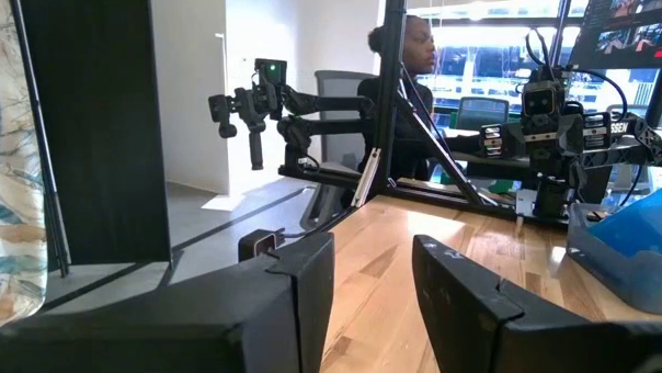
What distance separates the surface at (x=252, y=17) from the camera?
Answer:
approx. 2.97 metres
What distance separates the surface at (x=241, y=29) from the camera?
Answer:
approx. 2.90 metres
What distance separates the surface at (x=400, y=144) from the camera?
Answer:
approx. 0.89 metres
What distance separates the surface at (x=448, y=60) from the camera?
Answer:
approx. 3.44 metres
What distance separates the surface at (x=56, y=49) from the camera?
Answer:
approx. 1.64 metres
